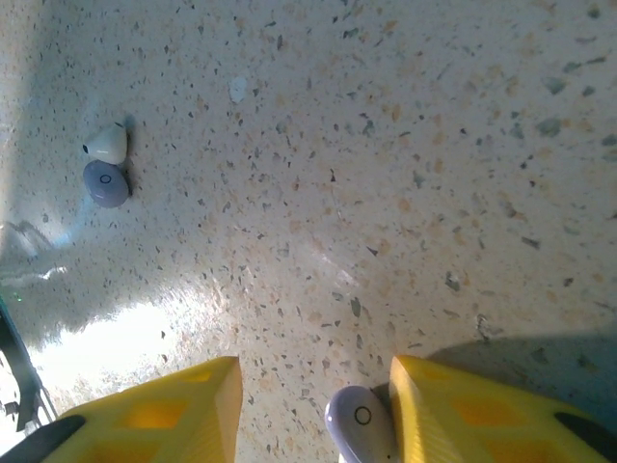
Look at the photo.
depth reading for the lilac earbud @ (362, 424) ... 8.9 cm
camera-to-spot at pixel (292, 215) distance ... 10.7 cm
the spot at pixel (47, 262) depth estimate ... 23.9 cm
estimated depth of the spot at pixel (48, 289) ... 24.7 cm
